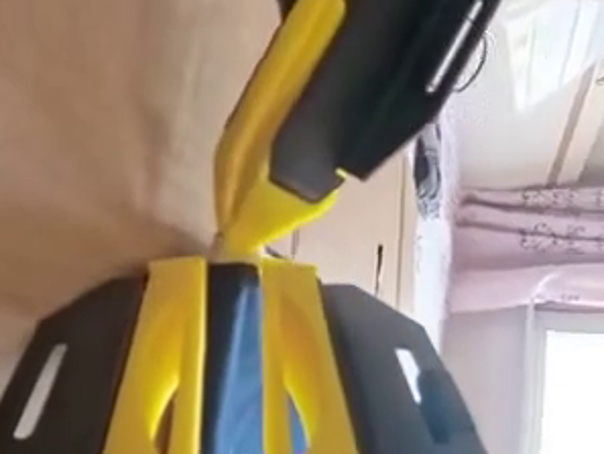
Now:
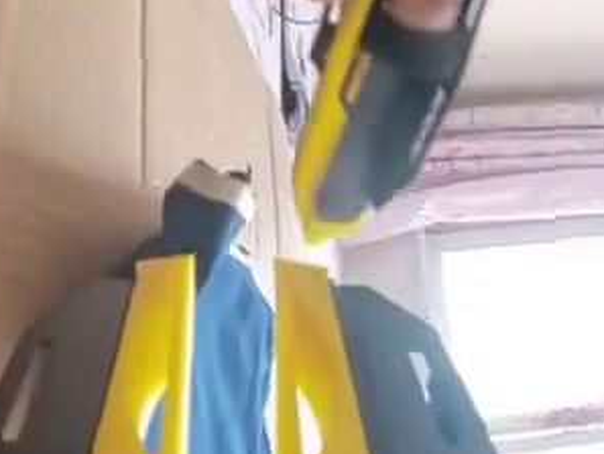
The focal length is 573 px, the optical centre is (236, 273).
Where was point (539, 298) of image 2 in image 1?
out of view
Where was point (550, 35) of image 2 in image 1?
out of view
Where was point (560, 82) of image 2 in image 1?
out of view
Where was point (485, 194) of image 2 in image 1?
[600, 279]
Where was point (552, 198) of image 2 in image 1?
out of view
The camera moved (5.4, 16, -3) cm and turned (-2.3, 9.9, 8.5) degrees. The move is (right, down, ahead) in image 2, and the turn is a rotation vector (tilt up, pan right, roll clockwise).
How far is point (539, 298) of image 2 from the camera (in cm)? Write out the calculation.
Same point in image 1: out of view, so can't triangulate
Estimated depth ≈ 486.7 cm
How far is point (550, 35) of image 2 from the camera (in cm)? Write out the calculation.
Same point in image 1: out of view, so can't triangulate
Estimated depth ≈ 399.5 cm
